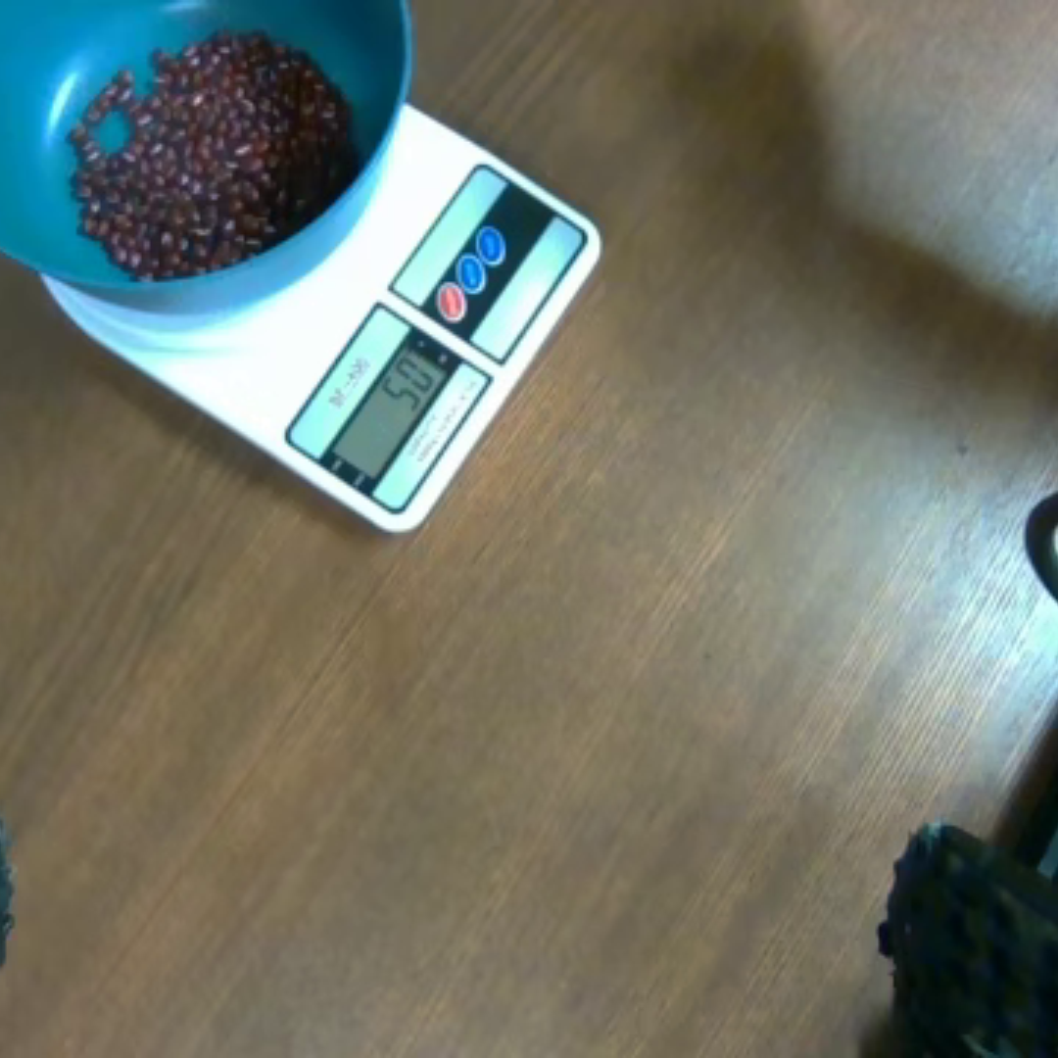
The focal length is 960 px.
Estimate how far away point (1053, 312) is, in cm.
40.4
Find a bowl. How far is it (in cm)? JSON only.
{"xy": [10, 60], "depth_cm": 35.0}
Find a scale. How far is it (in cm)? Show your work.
Pixel: (357, 371)
Endpoints: (223, 421), (426, 116)
Apparent span = √((426 - 223)² + (421 - 116)²) = 366 px
Real span ≈ 15.4 cm
Distance = focal length × real span / apparent span = 960 × 15.4 / 366 = 40.4 cm
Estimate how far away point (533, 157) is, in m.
0.418
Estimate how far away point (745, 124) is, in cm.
42.0
